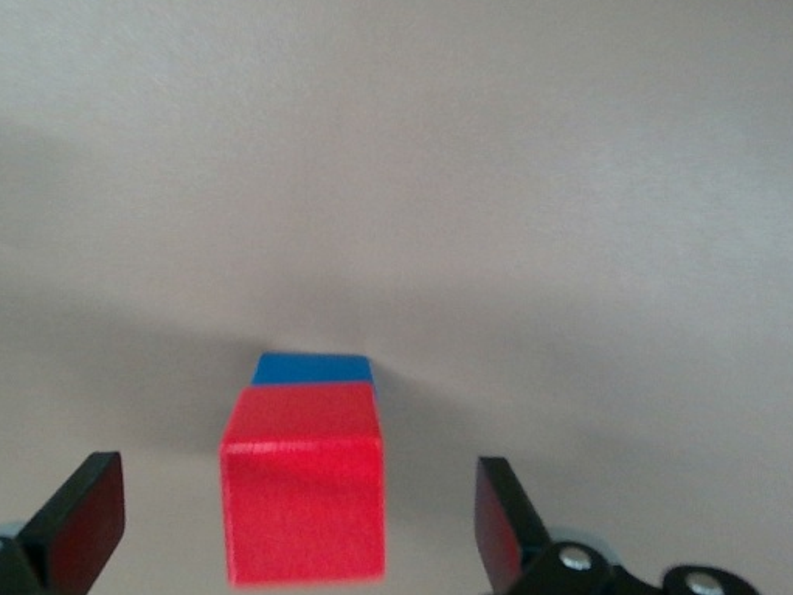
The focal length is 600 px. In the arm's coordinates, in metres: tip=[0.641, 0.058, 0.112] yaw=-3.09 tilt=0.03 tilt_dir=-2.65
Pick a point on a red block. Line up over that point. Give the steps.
Red block: at (301, 445)
Where the gripper would land: (308, 426)
Gap right in the image ≈ -0.002 m
Gap up in the image ≈ -0.003 m
Image right, in the arm's axes = (cos(yaw), sin(yaw)) = (cos(-3.09), sin(-3.09)) = (-0.999, -0.052)
Image up, in the arm's axes = (-sin(yaw), cos(yaw)) = (0.052, -0.999)
Move = gap right × image right + gap up × image up = -0.002 × (-0.999, -0.052) + (-0.003) × (0.052, -0.999) = (0.002, 0.003) m
Goal = tip + move = (0.641, 0.058) + (0.002, 0.003) = (0.643, 0.061) m
Length of the move = √(0.002² + 0.003²) = 0.004 m
Lined up before moving (within 0.02 m)? 0.004 < 0.02, so yes
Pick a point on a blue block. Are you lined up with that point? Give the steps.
Blue block: at (277, 367)
Where the gripper would land: (308, 426)
Gap right in the image ≈ -0.015 m
Gap up in the image ≈ 0.002 m
Image right, in the arm's axes = (cos(yaw), sin(yaw)) = (cos(-3.09), sin(-3.09)) = (-0.999, -0.052)
Image up, in the arm's axes = (-sin(yaw), cos(yaw)) = (0.052, -0.999)
Move = gap right × image right + gap up × image up = -0.015 × (-0.999, -0.052) + 0.002 × (0.052, -0.999) = (0.015, -0.001) m
Goal = tip + move = (0.641, 0.058) + (0.015, -0.001) = (0.656, 0.057) m
Length of the move = √(0.015² + (-0.001)²) = 0.015 m
Lined up (within 0.02 m)? 0.015 < 0.02, so yes
